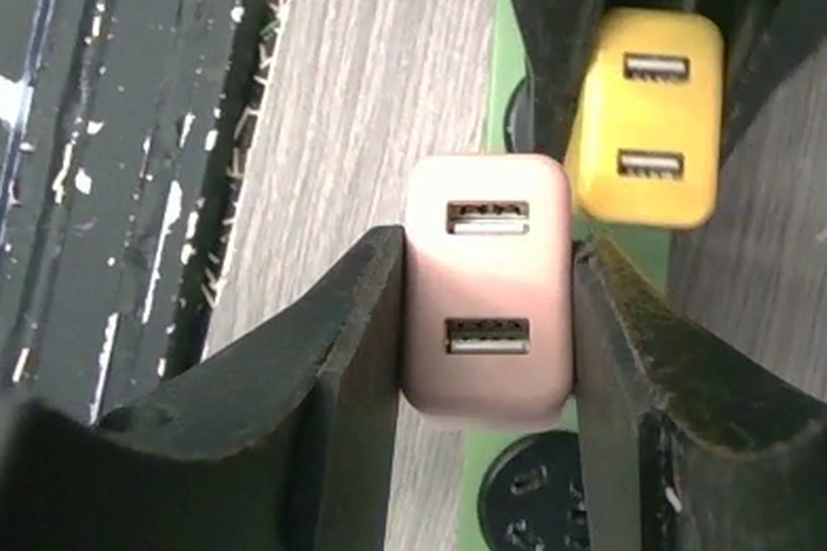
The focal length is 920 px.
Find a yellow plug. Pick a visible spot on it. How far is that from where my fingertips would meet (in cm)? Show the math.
Where the fingertips would meet: pixel (485, 253), depth ≈ 14.9 cm
Yellow plug: pixel (642, 161), depth ≈ 17.0 cm
Ahead = object depth - fingertip depth = 17.0 - 14.9 = 2.1 cm
Right of the fingertips ≈ 2.9 cm
Down from the fingertips ≈ -1.4 cm
Distance = √(ahead² + right² + down²) = √(2.1² + 2.9² + (-1.4)²) = 3.8 cm
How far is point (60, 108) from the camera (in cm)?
26.6
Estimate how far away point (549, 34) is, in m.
0.159
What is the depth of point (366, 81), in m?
0.255
